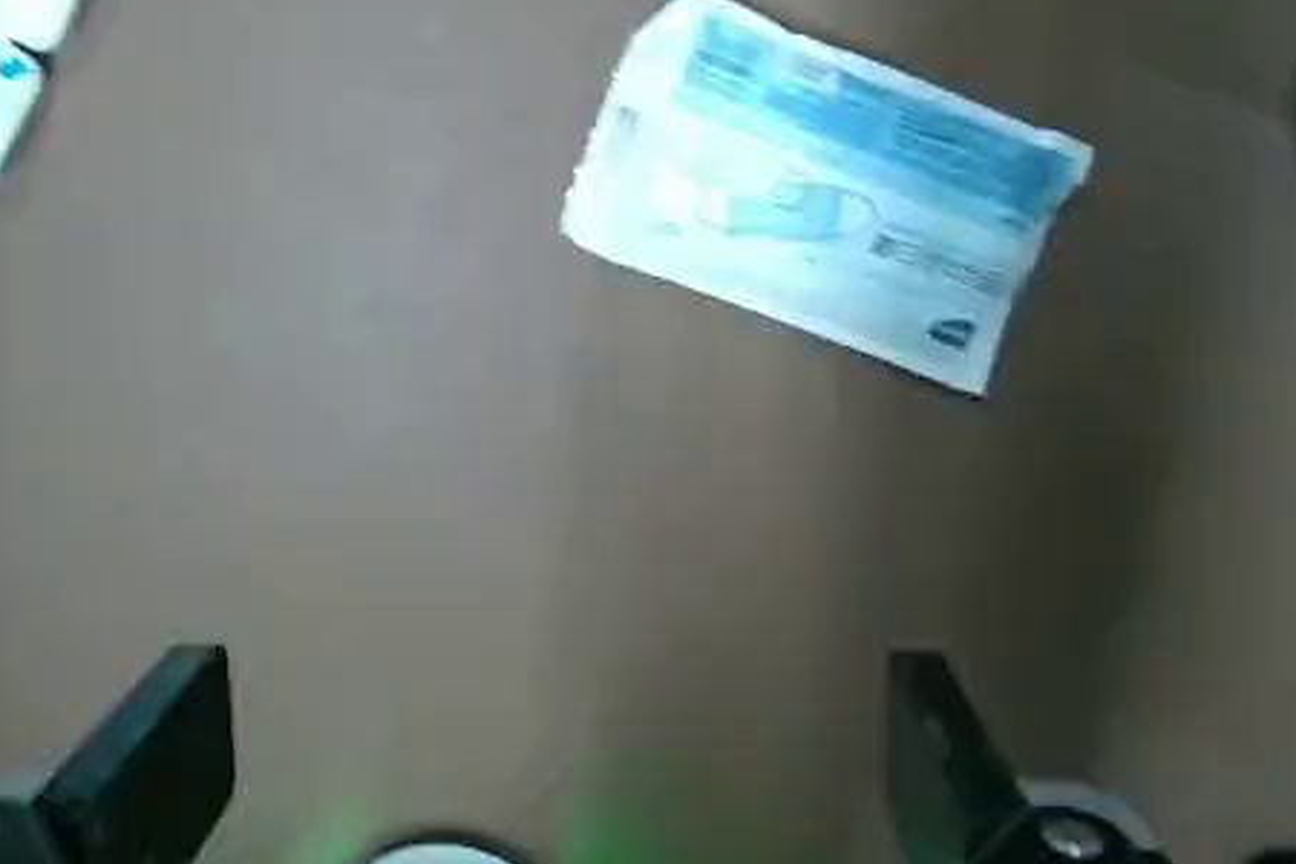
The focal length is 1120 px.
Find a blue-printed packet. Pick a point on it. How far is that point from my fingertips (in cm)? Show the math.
Where the fingertips would meet: at (565, 666), depth: about 15.6 cm
Blue-printed packet: at (770, 171), depth: about 57.0 cm
Ahead = object depth - fingertip depth = 57.0 - 15.6 = 41.4 cm
Right of the fingertips: about 8.3 cm
Down from the fingertips: about -11.8 cm
Distance = sqrt(ahead^2 + right^2 + down^2) = sqrt(41.4^2 + 8.3^2 + (-11.8)^2) = 43.8 cm
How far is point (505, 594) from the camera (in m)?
0.661
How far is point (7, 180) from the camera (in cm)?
60.0
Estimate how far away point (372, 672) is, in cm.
68.0
